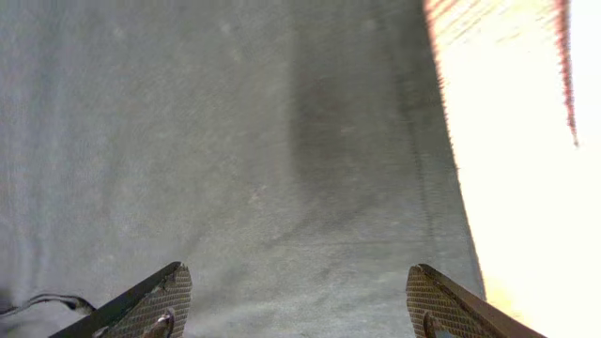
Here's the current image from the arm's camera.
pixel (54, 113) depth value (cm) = 20
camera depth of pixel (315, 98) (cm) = 15
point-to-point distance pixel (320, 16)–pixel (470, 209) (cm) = 13
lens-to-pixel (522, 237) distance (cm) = 17
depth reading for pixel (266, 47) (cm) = 14
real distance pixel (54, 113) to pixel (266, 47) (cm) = 16
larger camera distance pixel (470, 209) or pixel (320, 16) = pixel (470, 209)
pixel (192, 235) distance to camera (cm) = 23
